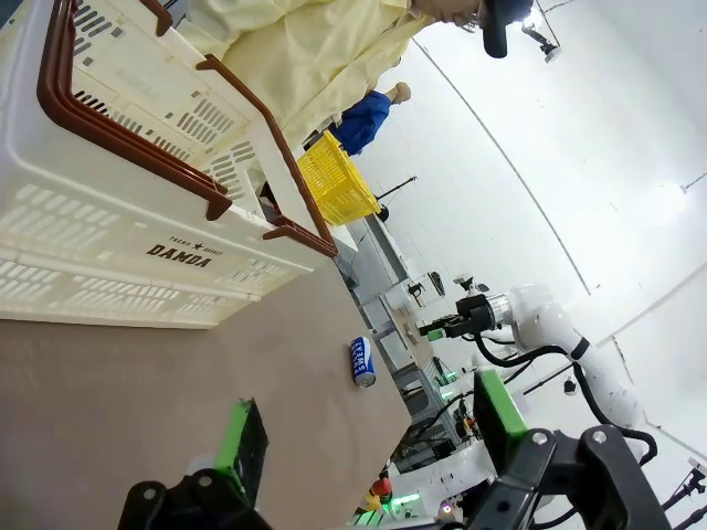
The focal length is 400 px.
> How far is the surface at column 454, row 84 from where the picture was taken (mm)? Number only.
4027
> What's the distance from my viewpoint to the surface at column 138, row 107 (mm)? Number only.
417
> What's the depth to the surface at column 468, row 48 (mm)? Number only.
3988
